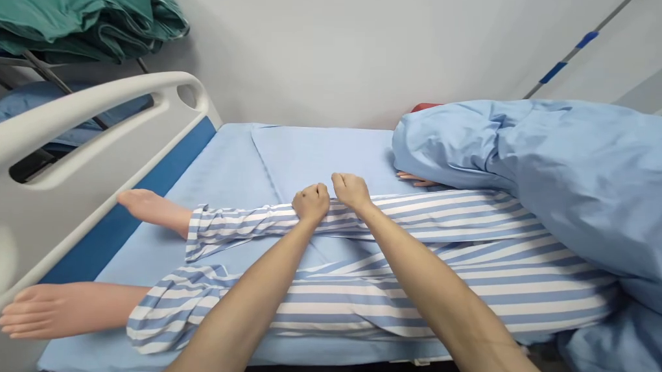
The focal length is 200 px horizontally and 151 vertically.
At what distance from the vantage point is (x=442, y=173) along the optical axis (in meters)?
0.548

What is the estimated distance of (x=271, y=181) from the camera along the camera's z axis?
1.948ft

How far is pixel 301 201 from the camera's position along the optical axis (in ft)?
1.313

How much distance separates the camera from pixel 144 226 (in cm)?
45.8

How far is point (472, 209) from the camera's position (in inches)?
18.33

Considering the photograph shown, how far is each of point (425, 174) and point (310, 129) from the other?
20.58 inches

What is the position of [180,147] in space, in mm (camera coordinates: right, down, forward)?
(-441, -148, 586)

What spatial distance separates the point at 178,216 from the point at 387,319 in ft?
1.394

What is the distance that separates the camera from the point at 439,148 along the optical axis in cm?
51.0

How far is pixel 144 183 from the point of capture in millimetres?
467

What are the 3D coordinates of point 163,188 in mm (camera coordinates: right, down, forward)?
(-439, 7, 522)

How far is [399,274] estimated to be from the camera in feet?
0.866

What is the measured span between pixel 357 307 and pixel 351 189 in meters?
0.236

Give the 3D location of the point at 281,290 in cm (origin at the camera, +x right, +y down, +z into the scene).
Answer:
(-6.1, 17.0, 24.7)

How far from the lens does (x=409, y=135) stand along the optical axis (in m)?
0.568

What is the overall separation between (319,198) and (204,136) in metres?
0.600

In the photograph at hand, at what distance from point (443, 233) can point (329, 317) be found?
31.9cm

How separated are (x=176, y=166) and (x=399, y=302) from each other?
67.9cm
